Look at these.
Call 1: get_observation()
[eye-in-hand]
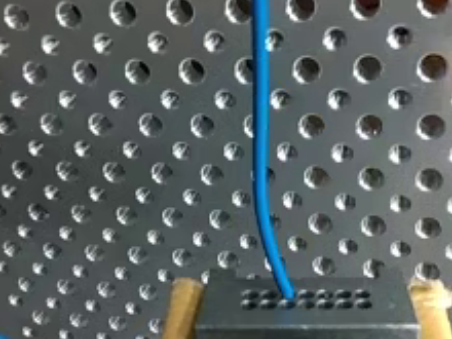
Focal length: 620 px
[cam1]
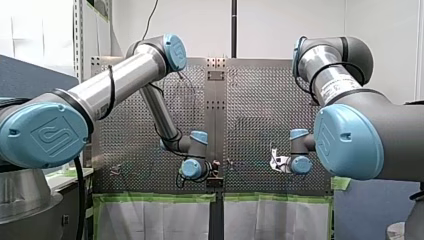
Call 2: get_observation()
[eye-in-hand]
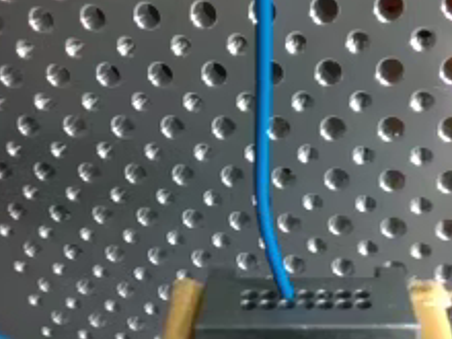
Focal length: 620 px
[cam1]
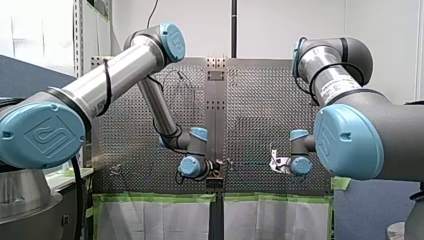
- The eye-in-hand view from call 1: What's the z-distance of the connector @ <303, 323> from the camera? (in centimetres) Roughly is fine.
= 11
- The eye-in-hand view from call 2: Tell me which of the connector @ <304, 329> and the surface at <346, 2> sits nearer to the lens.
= connector @ <304, 329>
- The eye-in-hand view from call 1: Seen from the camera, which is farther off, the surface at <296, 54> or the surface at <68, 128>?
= surface at <68, 128>
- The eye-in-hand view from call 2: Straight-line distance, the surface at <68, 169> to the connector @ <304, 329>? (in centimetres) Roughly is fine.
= 17
